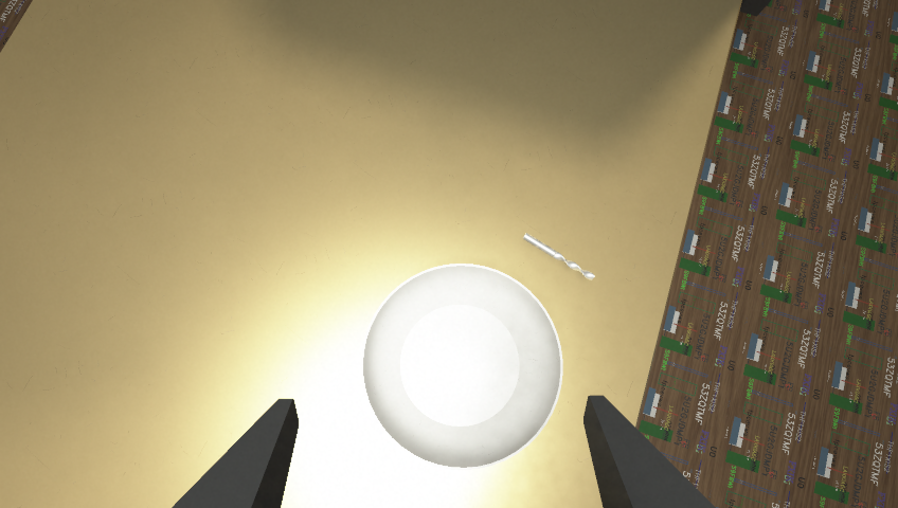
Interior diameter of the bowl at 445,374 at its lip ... 16.6 cm
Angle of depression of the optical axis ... 77°
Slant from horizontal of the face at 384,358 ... 50°
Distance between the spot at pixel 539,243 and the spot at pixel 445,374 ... 15.8 cm
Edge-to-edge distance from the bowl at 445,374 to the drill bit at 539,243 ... 6.6 cm
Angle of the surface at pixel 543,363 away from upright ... 29°
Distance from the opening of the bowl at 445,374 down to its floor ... 5.6 cm
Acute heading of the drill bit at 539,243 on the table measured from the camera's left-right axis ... 33°
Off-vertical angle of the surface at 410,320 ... 49°
